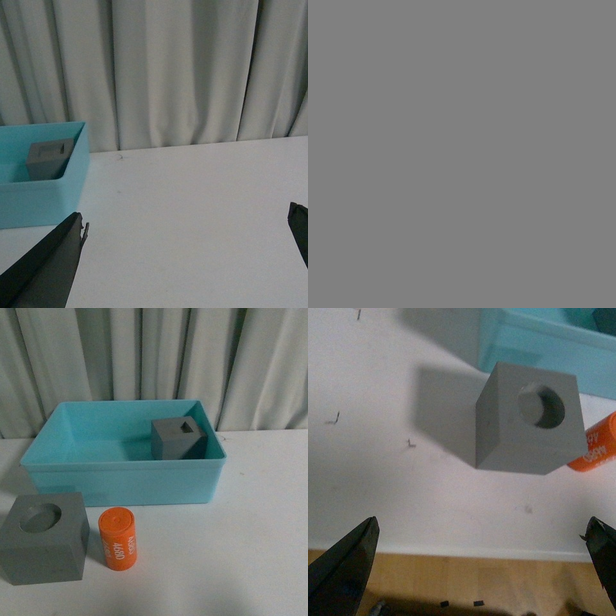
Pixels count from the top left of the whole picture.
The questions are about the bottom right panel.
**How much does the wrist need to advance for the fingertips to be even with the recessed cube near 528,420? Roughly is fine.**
About 17 centimetres.

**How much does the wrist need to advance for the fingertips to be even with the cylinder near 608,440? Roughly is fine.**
About 16 centimetres.

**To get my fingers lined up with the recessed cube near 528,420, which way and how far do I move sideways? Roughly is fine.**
My estimate is 7 centimetres right.

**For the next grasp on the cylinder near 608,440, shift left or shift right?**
Right, I think.

